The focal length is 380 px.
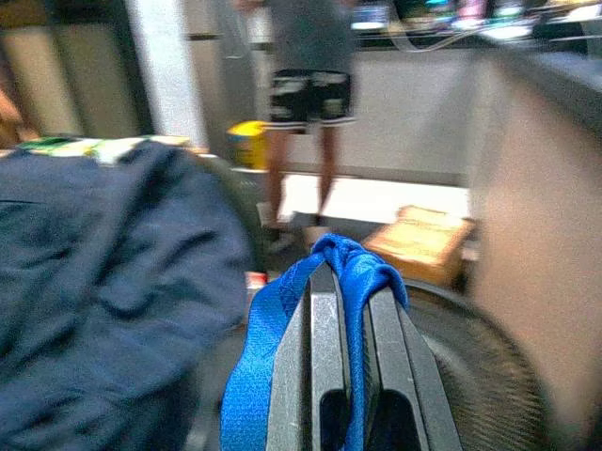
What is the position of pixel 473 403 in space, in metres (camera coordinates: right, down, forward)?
(0.187, 0.200, 0.414)

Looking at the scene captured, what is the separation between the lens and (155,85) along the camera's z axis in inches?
40.33

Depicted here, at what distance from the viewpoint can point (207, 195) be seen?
0.382 meters

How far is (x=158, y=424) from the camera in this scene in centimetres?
26.3

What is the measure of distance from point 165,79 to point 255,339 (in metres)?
1.086

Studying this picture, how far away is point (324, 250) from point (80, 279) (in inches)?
9.69

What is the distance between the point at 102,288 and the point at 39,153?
0.168m

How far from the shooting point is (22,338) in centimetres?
24.6

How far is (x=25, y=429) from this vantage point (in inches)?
8.20

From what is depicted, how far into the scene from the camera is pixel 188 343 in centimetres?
27.5

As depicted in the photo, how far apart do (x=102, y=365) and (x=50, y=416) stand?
0.036 meters

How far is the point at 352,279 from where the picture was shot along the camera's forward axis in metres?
0.088

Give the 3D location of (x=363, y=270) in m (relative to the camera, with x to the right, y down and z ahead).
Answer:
(0.014, 0.012, 0.089)

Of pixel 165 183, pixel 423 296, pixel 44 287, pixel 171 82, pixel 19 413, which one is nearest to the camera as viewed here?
pixel 19 413

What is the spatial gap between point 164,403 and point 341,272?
9.01 inches

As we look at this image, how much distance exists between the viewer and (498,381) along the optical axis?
0.403 m

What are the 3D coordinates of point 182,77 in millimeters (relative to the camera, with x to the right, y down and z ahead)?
(-349, -416, 1096)

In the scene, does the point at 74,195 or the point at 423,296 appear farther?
the point at 423,296

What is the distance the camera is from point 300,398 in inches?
2.60

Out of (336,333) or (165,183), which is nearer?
(336,333)

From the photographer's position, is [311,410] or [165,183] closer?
[311,410]

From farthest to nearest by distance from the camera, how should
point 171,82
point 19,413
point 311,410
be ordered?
point 171,82 → point 19,413 → point 311,410
